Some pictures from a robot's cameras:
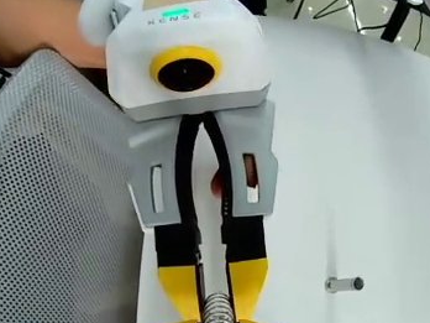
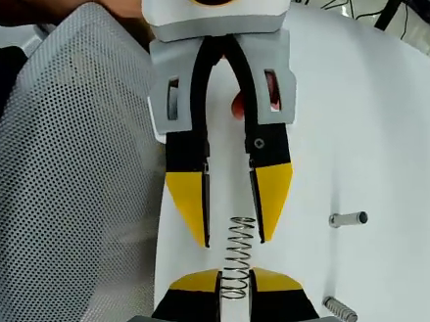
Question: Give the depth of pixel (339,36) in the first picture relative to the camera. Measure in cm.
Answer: about 41.2 centimetres

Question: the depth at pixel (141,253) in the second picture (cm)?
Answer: about 22.8 centimetres

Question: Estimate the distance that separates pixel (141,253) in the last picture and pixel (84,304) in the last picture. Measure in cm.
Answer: about 10.0 centimetres

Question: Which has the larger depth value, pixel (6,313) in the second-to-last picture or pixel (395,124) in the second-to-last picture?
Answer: pixel (395,124) in the second-to-last picture

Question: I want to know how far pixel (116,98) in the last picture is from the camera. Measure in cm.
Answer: about 19.7 centimetres

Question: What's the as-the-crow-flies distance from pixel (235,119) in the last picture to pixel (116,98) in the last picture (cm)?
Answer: about 13.7 centimetres

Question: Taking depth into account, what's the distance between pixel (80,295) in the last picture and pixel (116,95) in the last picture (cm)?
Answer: about 21.4 centimetres

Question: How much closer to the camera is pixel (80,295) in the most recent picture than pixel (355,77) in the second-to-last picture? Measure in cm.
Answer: 21.0 centimetres

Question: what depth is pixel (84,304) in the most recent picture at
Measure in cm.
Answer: about 14.8 centimetres

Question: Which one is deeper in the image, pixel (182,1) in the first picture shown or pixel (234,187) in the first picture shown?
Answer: pixel (234,187) in the first picture shown

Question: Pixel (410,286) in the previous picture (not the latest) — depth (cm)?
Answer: about 21.4 centimetres

